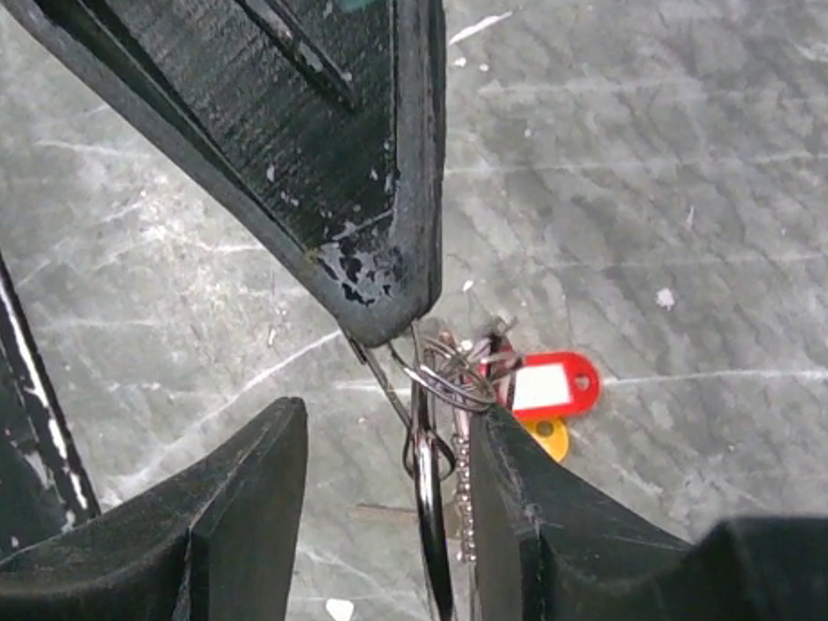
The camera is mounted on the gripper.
Q1. What's the actual width across the red tag? Use centimeters. A rough figure will do.
A1. about 3 centimeters

